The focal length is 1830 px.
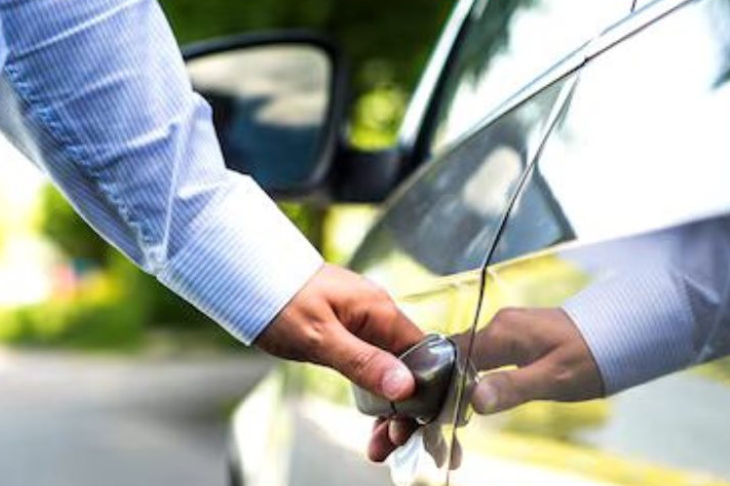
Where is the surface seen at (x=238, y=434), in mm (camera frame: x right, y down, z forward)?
(-270, 409, 3886)

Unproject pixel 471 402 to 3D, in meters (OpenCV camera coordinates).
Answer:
(0.10, 0.15, 1.70)

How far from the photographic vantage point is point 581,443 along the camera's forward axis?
4.92ft

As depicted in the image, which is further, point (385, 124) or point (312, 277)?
point (385, 124)

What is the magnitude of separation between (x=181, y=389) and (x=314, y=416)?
51.4 ft

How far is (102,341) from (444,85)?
27404 millimetres

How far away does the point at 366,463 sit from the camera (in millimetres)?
2184

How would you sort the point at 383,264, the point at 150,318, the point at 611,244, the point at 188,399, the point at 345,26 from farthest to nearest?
the point at 150,318, the point at 188,399, the point at 345,26, the point at 383,264, the point at 611,244

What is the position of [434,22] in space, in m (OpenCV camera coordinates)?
(0.46, -1.47, 12.20)

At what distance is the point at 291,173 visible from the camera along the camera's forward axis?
8.85 ft

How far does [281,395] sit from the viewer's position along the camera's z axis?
10.3 feet

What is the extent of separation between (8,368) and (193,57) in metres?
22.0

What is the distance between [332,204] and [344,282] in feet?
3.34

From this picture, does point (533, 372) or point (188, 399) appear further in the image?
point (188, 399)

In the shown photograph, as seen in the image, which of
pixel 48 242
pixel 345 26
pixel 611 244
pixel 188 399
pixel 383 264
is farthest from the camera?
pixel 48 242

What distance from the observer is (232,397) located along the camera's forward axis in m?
16.1

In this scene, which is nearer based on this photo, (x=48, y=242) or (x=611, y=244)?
(x=611, y=244)

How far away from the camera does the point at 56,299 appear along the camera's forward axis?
36024 millimetres

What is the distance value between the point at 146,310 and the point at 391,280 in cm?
2699

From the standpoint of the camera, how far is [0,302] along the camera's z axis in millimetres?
39298

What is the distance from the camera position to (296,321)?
1682 millimetres

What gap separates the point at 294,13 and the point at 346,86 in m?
9.26

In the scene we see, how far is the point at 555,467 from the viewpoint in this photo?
1.56 meters
